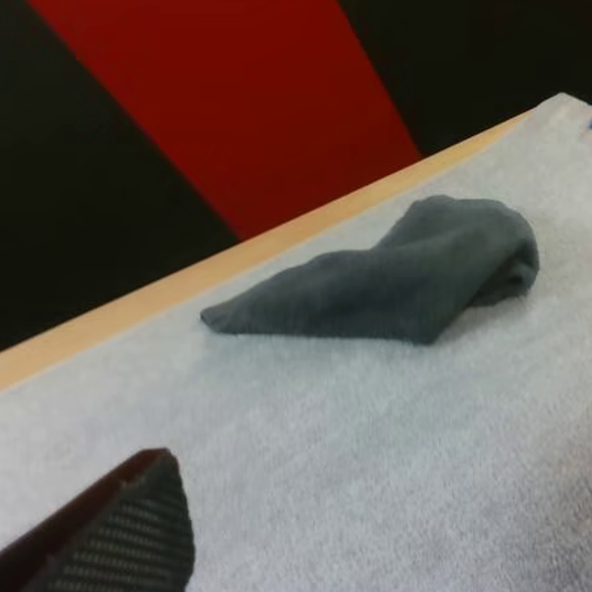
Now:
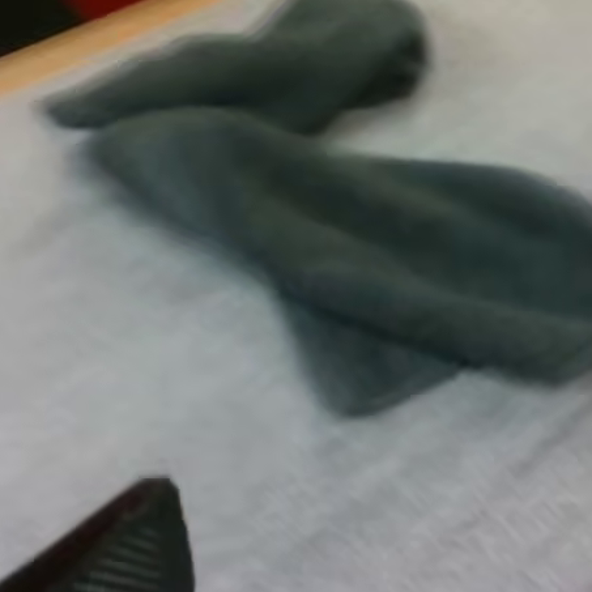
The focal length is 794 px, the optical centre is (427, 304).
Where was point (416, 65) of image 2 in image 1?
[525, 268]
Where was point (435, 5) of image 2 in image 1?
[540, 212]
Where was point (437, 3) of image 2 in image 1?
[541, 210]
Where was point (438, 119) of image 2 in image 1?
[547, 314]
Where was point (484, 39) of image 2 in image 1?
[586, 239]
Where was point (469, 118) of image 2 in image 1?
[576, 311]
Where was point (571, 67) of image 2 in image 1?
out of view
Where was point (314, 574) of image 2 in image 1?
out of view
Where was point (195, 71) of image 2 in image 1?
[331, 282]
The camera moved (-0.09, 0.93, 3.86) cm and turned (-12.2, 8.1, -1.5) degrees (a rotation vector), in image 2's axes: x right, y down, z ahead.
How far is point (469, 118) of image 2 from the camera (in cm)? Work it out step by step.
Same point in image 1: (576, 311)
Lens distortion: small
With the camera's turn undone = (576, 311) rotated by (12.2, -8.1, 1.5) degrees = (466, 143)
Disparity in y = 143 - 118 = 25 px
Pixels from centre = 143 - 304 = -161 px
Depth = (focal length · move down - pixels from centre · move ahead) / disparity = (794 · 0.93 - (-161) · 3.86) / 25 = (738.42 - (-621.46)) / 25 = 1359.88 / 25 = 54.4 cm
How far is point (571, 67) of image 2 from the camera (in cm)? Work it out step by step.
Same point in image 1: out of view, so can't triangulate
Depth by eye ≈ 57.9 cm
